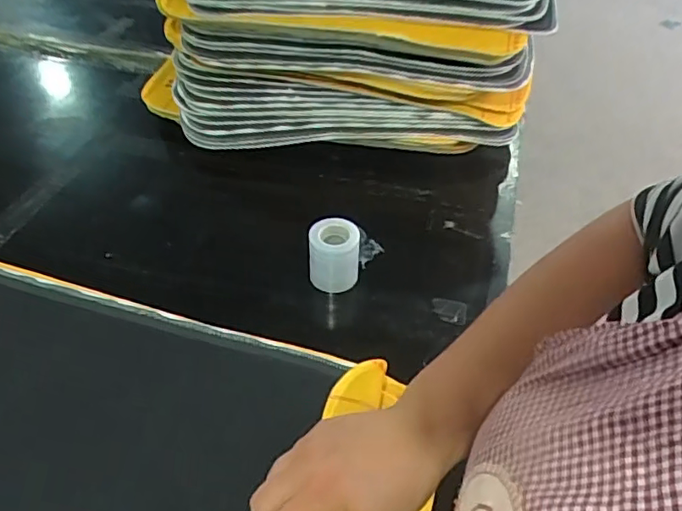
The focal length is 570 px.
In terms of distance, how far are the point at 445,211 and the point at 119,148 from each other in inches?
19.71

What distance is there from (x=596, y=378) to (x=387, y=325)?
385 mm

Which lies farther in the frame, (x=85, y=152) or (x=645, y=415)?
(x=85, y=152)

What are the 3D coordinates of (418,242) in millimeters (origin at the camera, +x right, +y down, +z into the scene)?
(98, -16, 716)

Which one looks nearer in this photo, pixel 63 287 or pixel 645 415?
pixel 645 415

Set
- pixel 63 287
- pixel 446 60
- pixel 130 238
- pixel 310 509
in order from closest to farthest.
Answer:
1. pixel 310 509
2. pixel 63 287
3. pixel 130 238
4. pixel 446 60

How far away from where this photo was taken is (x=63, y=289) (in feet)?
1.893

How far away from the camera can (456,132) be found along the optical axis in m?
0.828

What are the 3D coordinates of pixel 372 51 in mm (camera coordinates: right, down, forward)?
(45, -290, 807)

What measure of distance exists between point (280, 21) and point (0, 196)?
47.3 centimetres

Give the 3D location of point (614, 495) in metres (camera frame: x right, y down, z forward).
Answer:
(0.094, 0.082, 0.195)

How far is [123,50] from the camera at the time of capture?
1.123 metres

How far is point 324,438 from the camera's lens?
0.386 metres

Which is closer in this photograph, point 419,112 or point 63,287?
point 63,287

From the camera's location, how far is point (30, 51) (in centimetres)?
125.3

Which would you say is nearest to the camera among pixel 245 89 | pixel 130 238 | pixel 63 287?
pixel 63 287

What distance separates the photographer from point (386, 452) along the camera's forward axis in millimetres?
360

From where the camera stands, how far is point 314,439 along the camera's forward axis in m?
0.394

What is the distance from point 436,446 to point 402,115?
576 millimetres

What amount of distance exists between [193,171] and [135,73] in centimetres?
39.7

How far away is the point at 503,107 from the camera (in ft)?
2.673

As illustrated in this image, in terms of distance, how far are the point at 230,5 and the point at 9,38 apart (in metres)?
0.687

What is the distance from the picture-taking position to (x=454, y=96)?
817 mm
